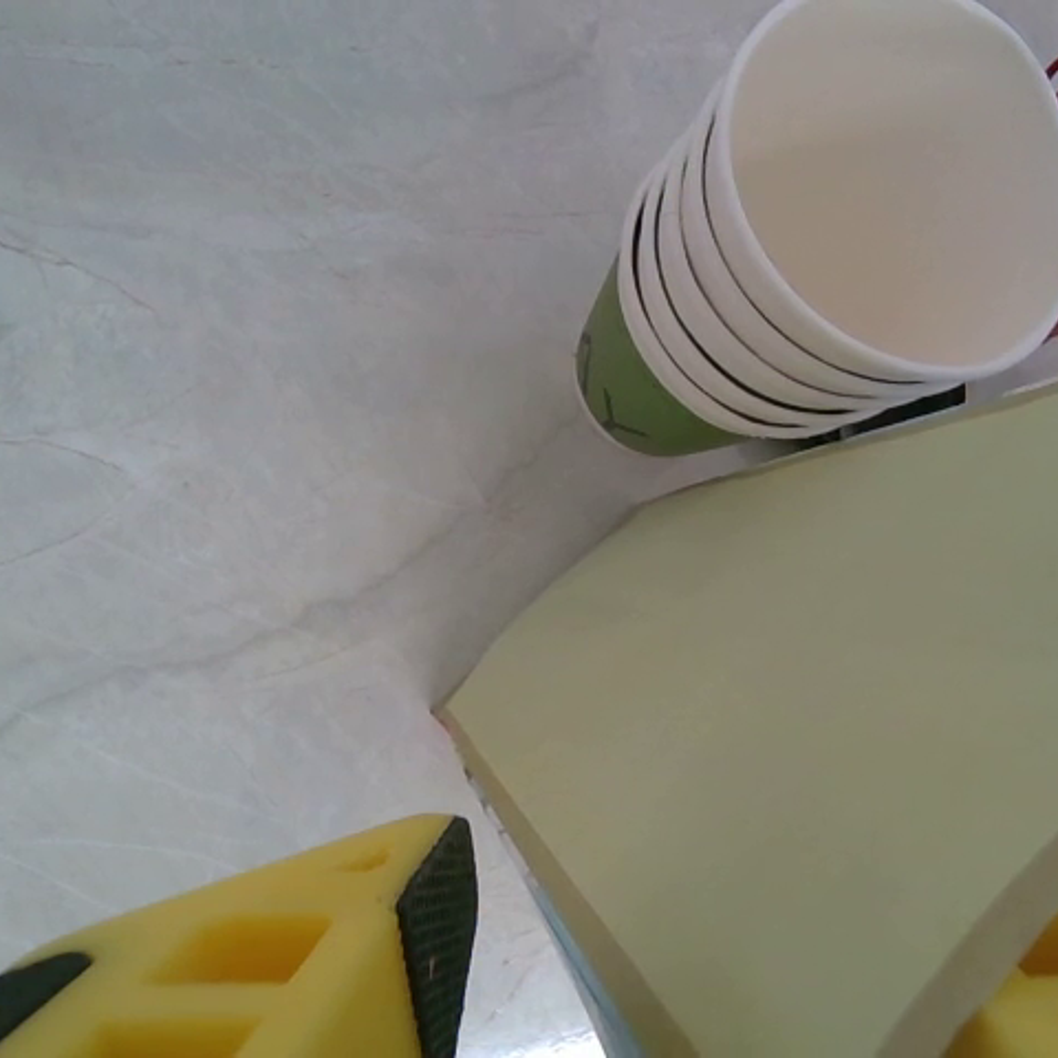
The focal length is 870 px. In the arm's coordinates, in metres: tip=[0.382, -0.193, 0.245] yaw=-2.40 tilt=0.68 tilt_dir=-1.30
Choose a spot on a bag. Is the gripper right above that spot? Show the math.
Bag: at (902, 728)
Going straight down, the gripper lands at: (653, 859)
Offset right in the picture ≈ 0.017 m
Offset up in the picture ≈ 0.014 m
Picture right, in the arm's axes = (cos(yaw), sin(yaw)) = (cos(-2.40), sin(-2.40)) = (-0.737, -0.675)
Picture up, in the arm's axes = (-sin(yaw), cos(yaw)) = (0.675, -0.737)
Move = offset right × picture right + offset up × picture up = 0.017 × (-0.737, -0.675) + 0.014 × (0.675, -0.737) = (-0.003, -0.022) m
Goal = tip + move = (0.382, -0.193) + (-0.003, -0.022) = (0.379, -0.215) m
Length of the move = √((-0.003)² + (-0.022)²) = 0.022 m
Lined up (within 0.02 m)? 0.022 ≥ 0.02, so no
